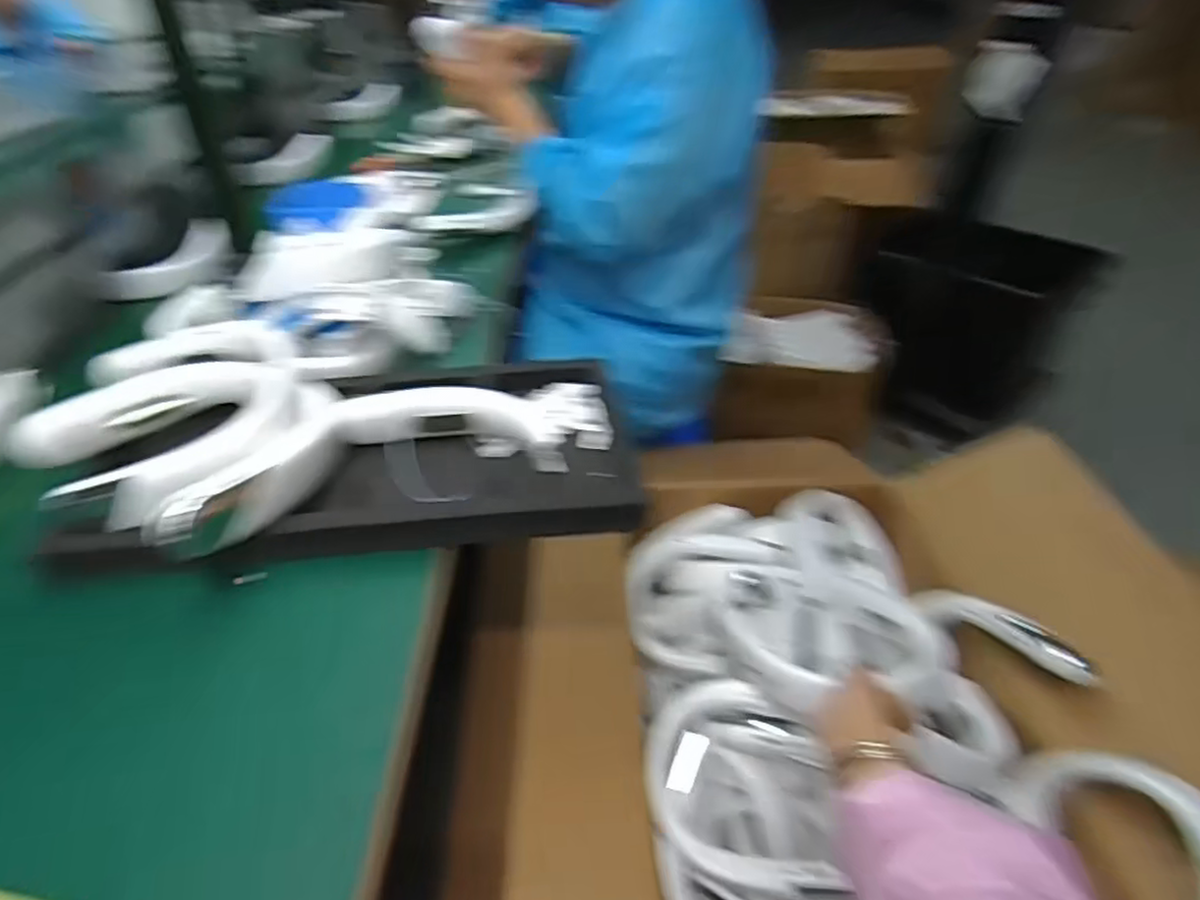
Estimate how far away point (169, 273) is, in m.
0.969
